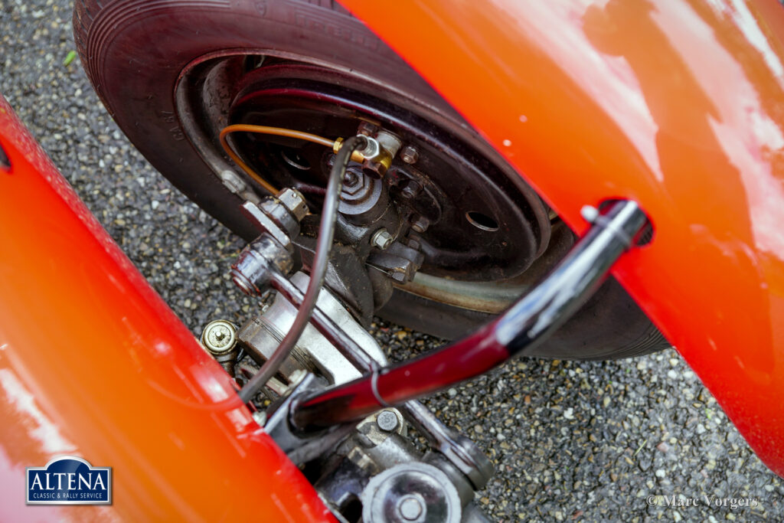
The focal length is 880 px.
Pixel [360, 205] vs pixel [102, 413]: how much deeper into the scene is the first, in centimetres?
27.8 centimetres
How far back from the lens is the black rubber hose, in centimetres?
82.4 centimetres
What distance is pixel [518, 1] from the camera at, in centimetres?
73.6 centimetres
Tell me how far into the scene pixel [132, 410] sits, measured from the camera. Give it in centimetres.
75.8 centimetres
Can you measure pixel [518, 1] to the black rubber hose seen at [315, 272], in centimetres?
30.2 centimetres
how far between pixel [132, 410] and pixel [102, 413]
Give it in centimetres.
2.5 centimetres
